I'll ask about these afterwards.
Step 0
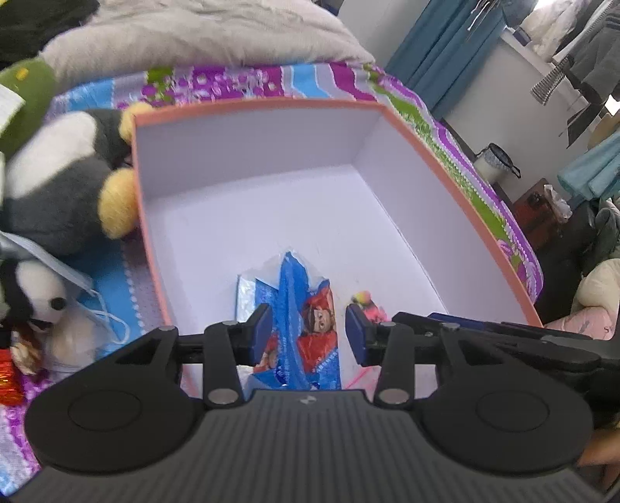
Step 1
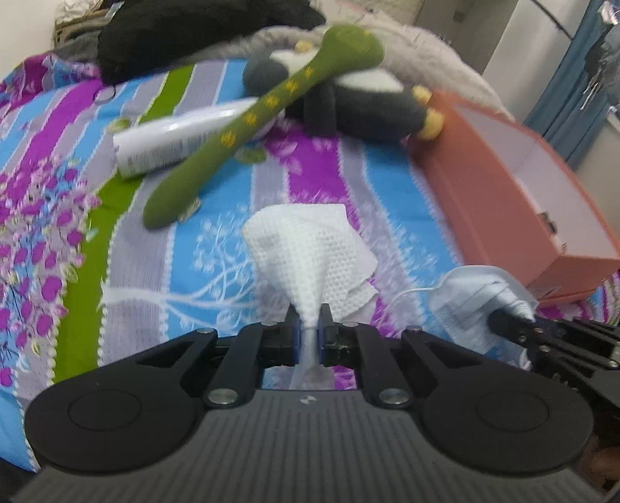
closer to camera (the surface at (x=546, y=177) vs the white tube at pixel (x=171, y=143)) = white tube at pixel (x=171, y=143)
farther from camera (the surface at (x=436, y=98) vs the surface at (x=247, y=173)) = surface at (x=436, y=98)
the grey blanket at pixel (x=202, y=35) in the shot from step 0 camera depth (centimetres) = 38
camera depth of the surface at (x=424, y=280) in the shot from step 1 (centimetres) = 29
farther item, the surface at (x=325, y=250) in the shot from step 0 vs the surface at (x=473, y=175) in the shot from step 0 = surface at (x=473, y=175) in the shot from step 0
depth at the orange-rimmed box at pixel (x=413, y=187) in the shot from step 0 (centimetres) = 34
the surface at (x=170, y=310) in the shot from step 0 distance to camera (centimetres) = 24
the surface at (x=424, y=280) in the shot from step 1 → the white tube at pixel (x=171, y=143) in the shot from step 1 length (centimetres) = 32
